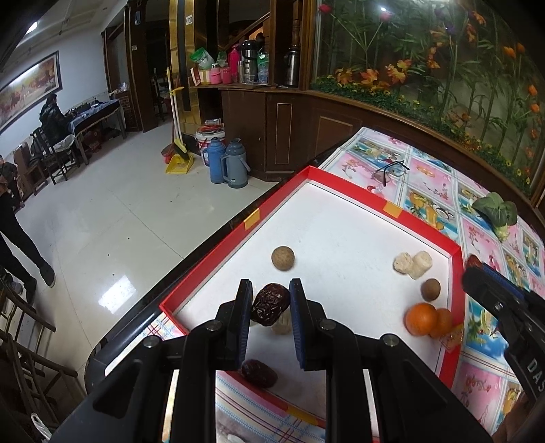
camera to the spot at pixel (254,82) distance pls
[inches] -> Roughly 49.3 inches.
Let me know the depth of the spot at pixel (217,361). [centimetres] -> It's roughly 6.5 centimetres from the lens.
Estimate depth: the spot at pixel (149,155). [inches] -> About 79.8 inches.
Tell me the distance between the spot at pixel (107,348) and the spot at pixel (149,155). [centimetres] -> About 246.7 centimetres apart.
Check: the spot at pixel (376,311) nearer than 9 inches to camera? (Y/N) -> Y
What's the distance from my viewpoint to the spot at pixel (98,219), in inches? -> I'd say 52.5 inches.
